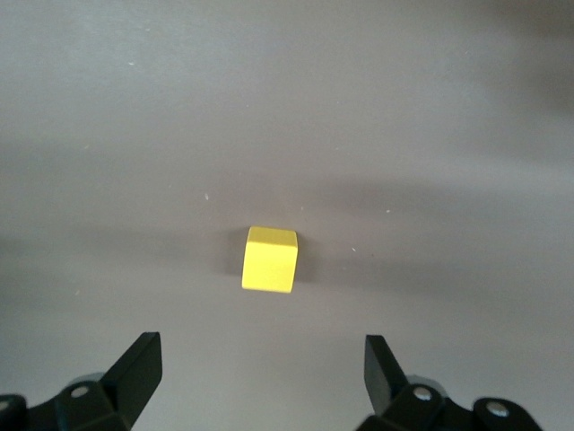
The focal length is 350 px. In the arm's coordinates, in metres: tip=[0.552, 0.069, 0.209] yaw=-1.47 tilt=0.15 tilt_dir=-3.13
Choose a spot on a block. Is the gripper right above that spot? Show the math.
Block: pixel (270, 259)
Spot straight below the gripper: (279, 219)
Offset right in the picture ≈ -0.008 m
Offset up in the picture ≈ -0.026 m
Picture right, in the arm's axes = (cos(yaw), sin(yaw)) = (cos(-1.47), sin(-1.47)) = (0.101, -0.995)
Picture up, in the arm's axes = (-sin(yaw), cos(yaw)) = (0.995, 0.101)
Move = offset right × picture right + offset up × picture up = -0.008 × (0.101, -0.995) + (-0.026) × (0.995, 0.101) = (-0.027, 0.005) m
Target = tip + move = (0.552, 0.069) + (-0.027, 0.005) = (0.525, 0.074) m
Length of the move = √((-0.027)² + 0.005²) = 0.027 m
Lined up (within 0.02 m)? 0.027 ≥ 0.02, so no
